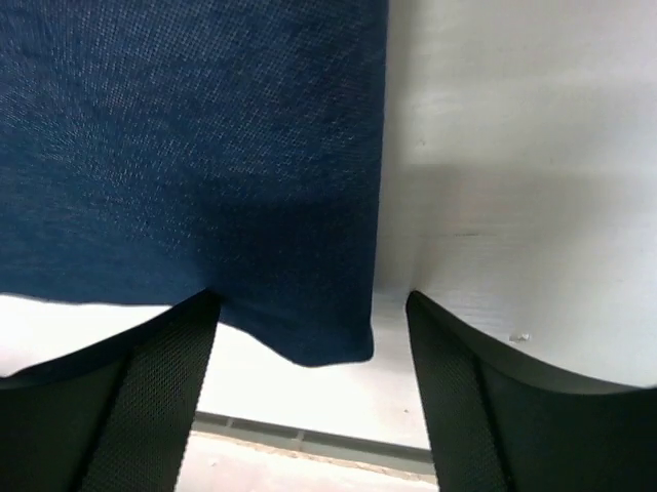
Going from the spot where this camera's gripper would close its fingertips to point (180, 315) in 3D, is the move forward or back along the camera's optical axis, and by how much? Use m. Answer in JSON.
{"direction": "back", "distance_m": 0.037}

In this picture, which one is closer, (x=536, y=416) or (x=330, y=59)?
(x=536, y=416)

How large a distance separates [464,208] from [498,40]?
0.043m

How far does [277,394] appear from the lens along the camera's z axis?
0.728 feet

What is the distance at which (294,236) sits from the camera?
13.1 cm

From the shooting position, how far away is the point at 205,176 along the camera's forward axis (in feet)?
0.403

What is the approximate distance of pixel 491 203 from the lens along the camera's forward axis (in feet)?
0.356

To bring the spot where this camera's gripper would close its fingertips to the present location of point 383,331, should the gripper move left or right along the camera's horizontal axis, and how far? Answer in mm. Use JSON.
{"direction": "right", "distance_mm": 28}

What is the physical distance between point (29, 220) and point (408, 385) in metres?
0.173

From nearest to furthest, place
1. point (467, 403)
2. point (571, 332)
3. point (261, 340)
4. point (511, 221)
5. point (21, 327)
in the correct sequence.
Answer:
point (467, 403) < point (511, 221) < point (571, 332) < point (261, 340) < point (21, 327)

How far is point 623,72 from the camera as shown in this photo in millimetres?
81

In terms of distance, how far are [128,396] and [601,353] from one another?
5.70 inches

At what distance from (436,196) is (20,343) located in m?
0.306

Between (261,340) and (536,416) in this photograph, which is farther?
(261,340)

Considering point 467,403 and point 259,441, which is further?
point 259,441

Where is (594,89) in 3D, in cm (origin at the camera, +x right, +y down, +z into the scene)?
(5.6, -3.4, 8.4)

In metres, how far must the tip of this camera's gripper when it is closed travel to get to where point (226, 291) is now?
0.035

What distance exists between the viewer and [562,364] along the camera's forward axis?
145 mm

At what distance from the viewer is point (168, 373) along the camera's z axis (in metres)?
0.101

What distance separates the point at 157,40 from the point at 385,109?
2.31 inches

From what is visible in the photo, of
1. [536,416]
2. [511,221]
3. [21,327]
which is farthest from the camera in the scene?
[21,327]

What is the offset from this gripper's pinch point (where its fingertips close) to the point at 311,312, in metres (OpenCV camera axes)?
(0.000, 0.006, 0.005)

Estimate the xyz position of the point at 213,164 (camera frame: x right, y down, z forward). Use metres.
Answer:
(-0.034, -0.026, 0.119)

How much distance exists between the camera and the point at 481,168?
103mm

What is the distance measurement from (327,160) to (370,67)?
0.088 feet

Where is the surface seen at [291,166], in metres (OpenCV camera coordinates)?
(-0.011, -0.024, 0.113)

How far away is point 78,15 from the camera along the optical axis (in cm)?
9.8
